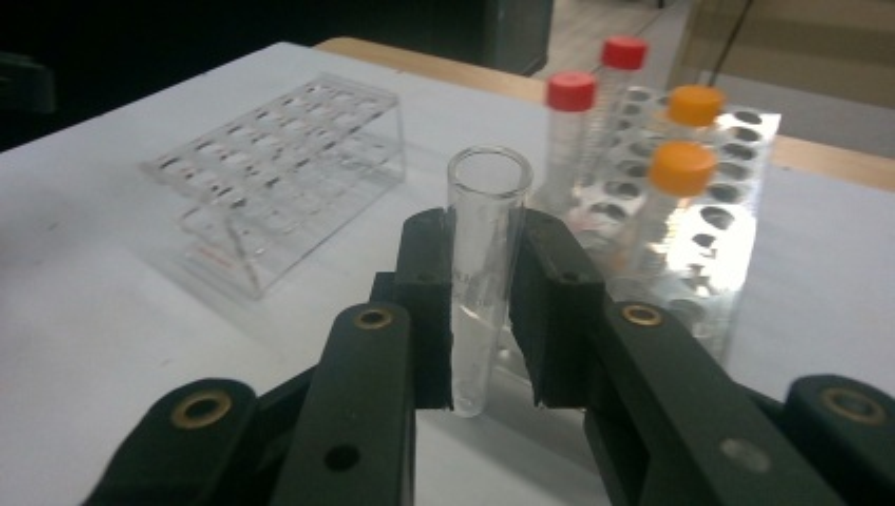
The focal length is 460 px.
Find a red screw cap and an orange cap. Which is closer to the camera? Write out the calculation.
Red screw cap: at (570, 85), depth ≈ 18.8 cm
Orange cap: at (682, 169), depth ≈ 15.7 cm
Comparison: 15.7 < 18.8
Closer: orange cap
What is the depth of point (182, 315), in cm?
27.8
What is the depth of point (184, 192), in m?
0.253
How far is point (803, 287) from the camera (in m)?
0.285
